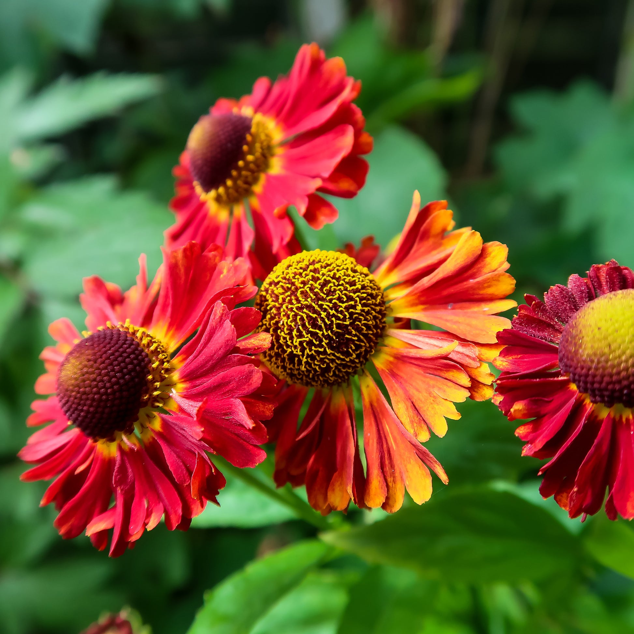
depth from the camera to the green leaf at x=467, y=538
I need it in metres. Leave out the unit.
0.143
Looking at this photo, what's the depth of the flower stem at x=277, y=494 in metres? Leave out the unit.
0.140
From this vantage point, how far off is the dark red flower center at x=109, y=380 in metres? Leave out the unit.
0.128
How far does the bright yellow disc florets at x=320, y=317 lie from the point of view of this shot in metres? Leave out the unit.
0.126
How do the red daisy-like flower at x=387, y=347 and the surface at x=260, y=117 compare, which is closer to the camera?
red daisy-like flower at x=387, y=347
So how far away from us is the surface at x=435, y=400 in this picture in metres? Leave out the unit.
0.118
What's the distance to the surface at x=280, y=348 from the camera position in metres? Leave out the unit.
0.126
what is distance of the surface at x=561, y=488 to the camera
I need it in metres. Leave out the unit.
0.112
